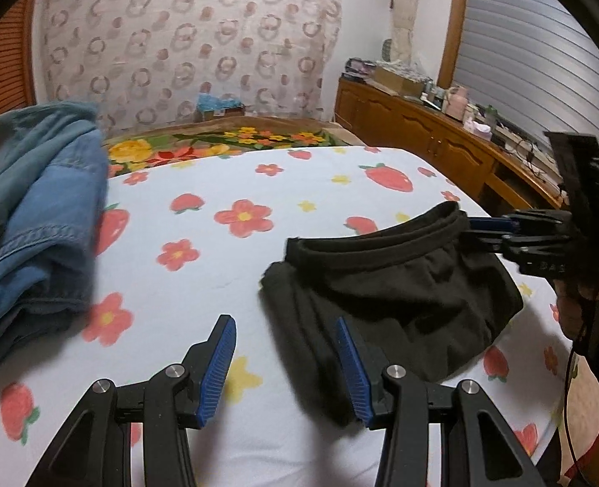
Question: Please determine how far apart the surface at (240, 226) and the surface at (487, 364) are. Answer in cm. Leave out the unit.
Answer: 22.7

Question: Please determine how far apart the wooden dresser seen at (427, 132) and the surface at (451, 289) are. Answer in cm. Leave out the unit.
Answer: 134.1

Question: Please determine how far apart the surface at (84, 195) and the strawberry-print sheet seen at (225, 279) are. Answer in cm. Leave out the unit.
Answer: 11.5

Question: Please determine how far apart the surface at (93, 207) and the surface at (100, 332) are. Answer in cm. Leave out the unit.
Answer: 8.4

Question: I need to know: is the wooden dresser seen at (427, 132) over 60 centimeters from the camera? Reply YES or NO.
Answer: YES.

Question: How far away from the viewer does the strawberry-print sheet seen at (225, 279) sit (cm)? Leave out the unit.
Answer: 17.0

